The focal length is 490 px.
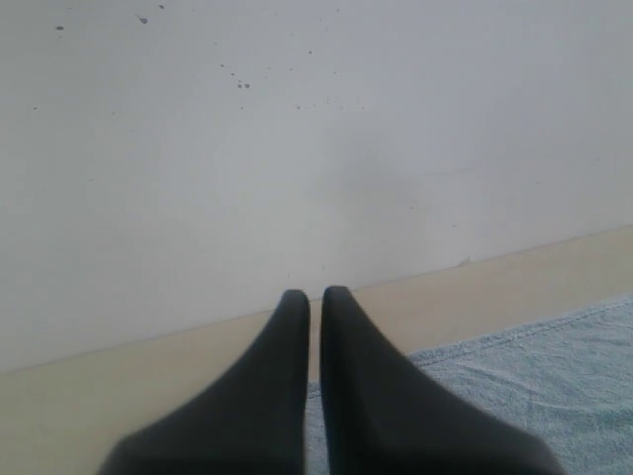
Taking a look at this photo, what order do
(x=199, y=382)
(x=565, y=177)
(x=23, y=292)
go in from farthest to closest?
(x=565, y=177), (x=23, y=292), (x=199, y=382)

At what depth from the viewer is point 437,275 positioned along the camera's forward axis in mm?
718

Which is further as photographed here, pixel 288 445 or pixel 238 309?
pixel 238 309

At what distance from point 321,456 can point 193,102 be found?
0.430 meters

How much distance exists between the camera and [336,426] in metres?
0.092

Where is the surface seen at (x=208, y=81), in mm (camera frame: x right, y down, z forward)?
(-133, -168, 612)

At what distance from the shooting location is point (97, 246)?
64.0 cm

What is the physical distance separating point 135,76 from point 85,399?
1.265ft

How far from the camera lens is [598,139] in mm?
720

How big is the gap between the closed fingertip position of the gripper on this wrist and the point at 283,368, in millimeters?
43

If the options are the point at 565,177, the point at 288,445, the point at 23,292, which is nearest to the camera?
the point at 288,445

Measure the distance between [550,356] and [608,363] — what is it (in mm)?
50

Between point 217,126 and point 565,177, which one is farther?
point 565,177

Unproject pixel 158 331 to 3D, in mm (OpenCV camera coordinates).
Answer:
(-219, 162, 687)

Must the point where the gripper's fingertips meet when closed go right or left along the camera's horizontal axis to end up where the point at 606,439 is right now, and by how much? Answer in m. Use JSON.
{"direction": "right", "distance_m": 0.225}

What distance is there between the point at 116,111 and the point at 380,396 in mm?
612

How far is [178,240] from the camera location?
65.6 cm

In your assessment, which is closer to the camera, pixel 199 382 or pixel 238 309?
pixel 199 382

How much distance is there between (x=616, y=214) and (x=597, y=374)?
40.0 centimetres

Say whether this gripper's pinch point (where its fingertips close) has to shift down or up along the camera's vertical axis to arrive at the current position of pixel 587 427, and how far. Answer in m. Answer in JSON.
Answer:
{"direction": "down", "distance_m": 0.138}

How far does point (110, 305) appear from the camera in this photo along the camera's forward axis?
66.5cm

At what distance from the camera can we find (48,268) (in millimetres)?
637

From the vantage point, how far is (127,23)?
583 millimetres

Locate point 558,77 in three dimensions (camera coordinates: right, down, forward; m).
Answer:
(0.338, -0.191, 0.681)

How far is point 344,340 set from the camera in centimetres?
8.9

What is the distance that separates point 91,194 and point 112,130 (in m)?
0.087

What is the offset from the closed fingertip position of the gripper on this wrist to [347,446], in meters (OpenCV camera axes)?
(0.003, 0.001, -0.049)
